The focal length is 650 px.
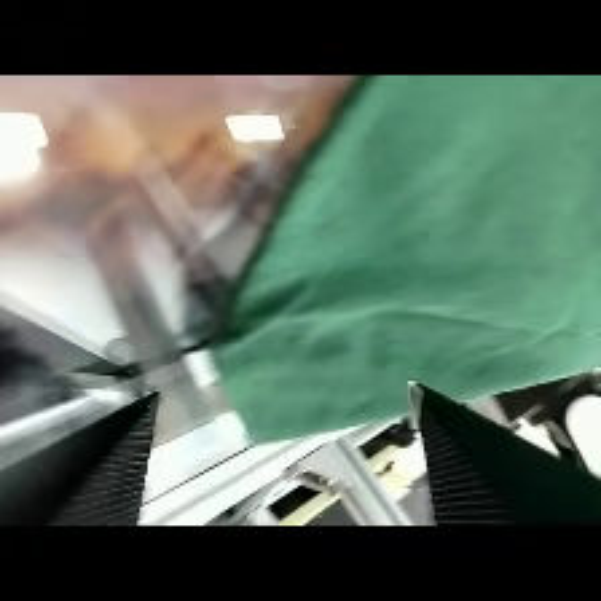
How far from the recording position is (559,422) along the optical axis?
0.641m

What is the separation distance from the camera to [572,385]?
63.5 cm

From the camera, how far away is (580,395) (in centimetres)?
63.2

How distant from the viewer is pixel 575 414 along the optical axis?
2.074ft

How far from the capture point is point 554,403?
64.1 centimetres

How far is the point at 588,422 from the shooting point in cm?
63.0

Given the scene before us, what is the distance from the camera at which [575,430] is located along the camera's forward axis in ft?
2.076
